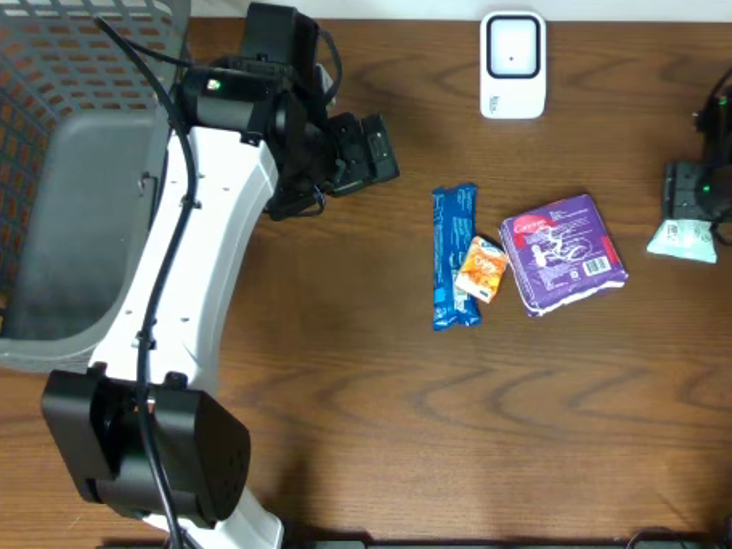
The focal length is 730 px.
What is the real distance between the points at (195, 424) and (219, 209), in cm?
14.1
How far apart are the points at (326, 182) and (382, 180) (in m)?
0.05
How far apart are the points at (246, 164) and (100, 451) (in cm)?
20.1
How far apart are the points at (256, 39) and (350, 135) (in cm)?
13.5
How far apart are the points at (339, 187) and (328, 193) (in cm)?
1.6
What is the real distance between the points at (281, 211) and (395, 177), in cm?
12.3
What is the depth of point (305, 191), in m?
0.69
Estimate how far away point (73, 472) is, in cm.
45.4
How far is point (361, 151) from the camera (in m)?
0.68
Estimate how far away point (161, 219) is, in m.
0.47
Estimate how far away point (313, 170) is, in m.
0.65
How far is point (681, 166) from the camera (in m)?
0.81
